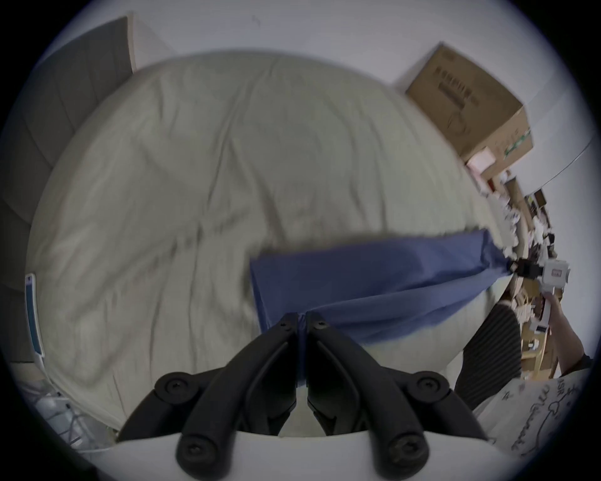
Does the spot at pixel (152, 222) lie farther from the camera than the spot at pixel (369, 95)? Return a boolean.
Answer:
false
Does the spot at pixel (274, 282) lie farther from the camera than the spot at pixel (232, 191)? Return a boolean.
Answer:
false
Does the spot at pixel (185, 287) lie farther from the camera than the spot at pixel (178, 199)? Return a boolean.
Answer:
false
the camera and the spot at pixel (250, 155) more than 37 cm apart? Return a boolean.
Answer:
false
Can you estimate how far the spot at pixel (152, 222) is from the spot at pixel (274, 282)?
Answer:
16.1 cm
